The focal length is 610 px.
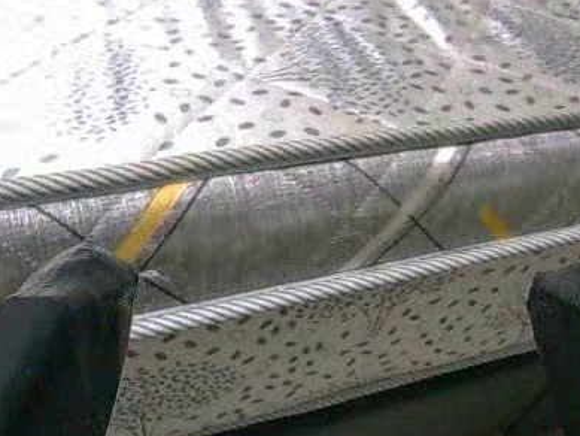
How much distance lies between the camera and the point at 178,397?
13.51 inches

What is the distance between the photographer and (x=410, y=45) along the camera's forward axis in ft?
1.28

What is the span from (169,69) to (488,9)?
0.790ft

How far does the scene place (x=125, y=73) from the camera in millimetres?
329

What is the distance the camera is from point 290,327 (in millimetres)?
331

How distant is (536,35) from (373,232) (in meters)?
0.21

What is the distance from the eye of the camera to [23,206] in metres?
0.25

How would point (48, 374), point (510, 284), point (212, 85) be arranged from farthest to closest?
point (510, 284)
point (212, 85)
point (48, 374)

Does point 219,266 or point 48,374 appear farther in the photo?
point 219,266

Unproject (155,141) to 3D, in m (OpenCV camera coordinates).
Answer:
(-0.064, -0.036, 0.290)

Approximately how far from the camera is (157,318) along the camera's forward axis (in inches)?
11.31

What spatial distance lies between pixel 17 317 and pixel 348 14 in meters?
0.38

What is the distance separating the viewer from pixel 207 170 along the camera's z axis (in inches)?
11.06

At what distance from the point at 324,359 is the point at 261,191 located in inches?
5.26

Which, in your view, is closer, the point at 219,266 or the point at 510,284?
the point at 219,266

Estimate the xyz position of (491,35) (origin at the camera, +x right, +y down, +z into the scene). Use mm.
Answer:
(135, -122, 414)

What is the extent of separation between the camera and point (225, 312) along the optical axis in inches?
11.86

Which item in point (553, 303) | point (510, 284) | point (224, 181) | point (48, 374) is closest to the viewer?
point (48, 374)

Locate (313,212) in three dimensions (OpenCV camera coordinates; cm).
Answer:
(1.2, -0.2, 30.0)

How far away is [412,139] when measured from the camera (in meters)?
0.32

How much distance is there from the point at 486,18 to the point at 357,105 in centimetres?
16.0

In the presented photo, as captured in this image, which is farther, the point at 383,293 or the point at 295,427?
the point at 295,427

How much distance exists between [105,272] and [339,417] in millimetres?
387
